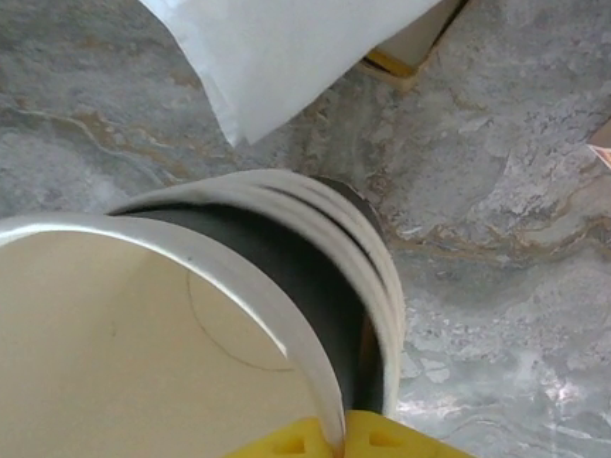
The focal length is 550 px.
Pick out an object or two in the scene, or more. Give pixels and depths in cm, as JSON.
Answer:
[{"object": "top cream paper cup", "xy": [61, 376], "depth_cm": 13.2}]

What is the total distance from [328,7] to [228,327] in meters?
0.114

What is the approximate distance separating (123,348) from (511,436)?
0.737 ft

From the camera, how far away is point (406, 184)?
269 millimetres

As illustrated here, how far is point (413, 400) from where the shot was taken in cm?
29.1

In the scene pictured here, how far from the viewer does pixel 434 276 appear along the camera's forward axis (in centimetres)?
27.6

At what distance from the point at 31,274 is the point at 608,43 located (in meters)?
0.249

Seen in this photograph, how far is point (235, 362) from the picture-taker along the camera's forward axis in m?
0.169

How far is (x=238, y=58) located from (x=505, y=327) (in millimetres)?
183

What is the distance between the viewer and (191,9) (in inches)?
8.55

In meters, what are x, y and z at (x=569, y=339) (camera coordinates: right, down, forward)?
(0.134, 0.056, 0.272)

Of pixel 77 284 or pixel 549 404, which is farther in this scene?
pixel 549 404

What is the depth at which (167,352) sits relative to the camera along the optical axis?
0.159 meters

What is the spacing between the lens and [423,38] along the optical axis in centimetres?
22.8

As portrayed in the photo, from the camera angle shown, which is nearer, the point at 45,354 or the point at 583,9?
the point at 45,354

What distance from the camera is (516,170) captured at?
0.851 feet

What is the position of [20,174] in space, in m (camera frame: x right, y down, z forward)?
(-0.150, -0.029, 0.297)

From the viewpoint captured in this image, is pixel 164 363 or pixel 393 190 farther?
pixel 393 190
